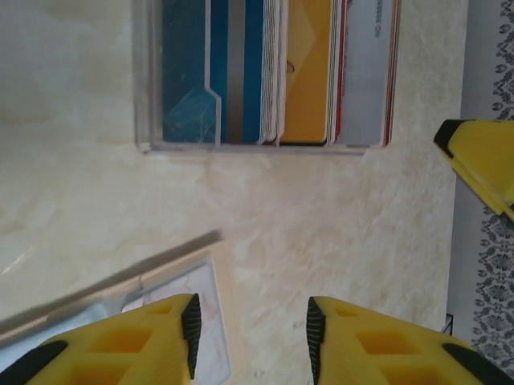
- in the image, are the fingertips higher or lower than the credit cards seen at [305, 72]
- lower
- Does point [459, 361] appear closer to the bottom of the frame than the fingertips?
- yes
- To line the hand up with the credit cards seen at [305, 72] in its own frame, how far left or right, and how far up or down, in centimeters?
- right by 2.5cm; up by 5.8cm
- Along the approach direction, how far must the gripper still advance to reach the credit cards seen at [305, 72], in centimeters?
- approximately 9.9cm
